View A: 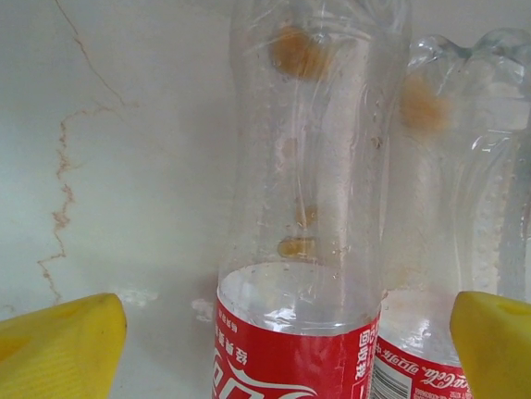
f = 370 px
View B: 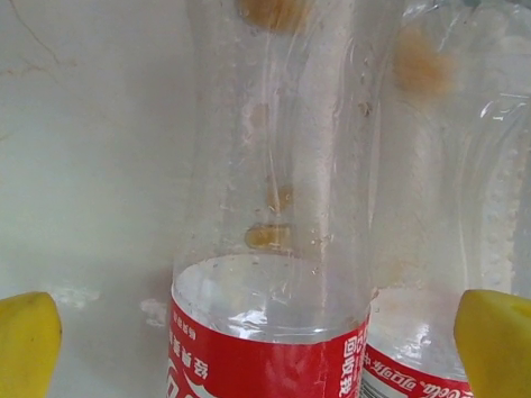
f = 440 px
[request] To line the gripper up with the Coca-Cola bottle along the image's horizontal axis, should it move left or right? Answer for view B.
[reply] right
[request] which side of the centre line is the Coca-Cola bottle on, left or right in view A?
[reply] right
